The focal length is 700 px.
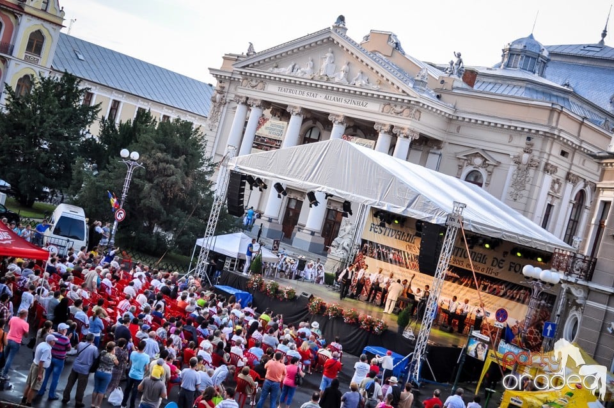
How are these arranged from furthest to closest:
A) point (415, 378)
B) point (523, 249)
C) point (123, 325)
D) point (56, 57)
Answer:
point (56, 57) > point (523, 249) > point (415, 378) > point (123, 325)

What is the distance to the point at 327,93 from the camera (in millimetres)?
48312

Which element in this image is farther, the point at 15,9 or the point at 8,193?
the point at 15,9

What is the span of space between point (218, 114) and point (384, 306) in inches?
1241

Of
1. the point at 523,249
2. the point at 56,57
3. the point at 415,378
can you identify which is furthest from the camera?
the point at 56,57

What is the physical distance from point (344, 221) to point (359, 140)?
6.57 meters

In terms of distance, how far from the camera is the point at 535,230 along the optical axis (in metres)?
26.2

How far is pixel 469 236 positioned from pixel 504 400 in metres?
11.5

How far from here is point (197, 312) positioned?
18844 millimetres

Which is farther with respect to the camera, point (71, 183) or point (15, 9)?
point (15, 9)

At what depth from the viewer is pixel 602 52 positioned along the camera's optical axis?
211 ft

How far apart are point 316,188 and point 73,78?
2288cm

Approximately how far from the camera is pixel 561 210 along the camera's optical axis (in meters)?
43.9

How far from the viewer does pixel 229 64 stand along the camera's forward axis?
57125 mm

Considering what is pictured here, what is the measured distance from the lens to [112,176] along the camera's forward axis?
115 feet

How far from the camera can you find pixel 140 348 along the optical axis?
44.3ft

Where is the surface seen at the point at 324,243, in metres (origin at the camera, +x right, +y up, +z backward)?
(1.21, -2.75, -47.94)

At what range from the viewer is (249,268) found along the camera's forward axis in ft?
101

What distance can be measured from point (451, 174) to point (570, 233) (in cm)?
857

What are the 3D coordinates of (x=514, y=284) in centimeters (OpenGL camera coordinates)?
(803, -310, -2691)

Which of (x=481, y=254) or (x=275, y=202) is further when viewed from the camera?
(x=275, y=202)

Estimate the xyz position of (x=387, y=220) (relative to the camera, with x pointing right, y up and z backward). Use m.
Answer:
(3.67, -0.74, -31.56)

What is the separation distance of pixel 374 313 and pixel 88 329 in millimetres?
13453
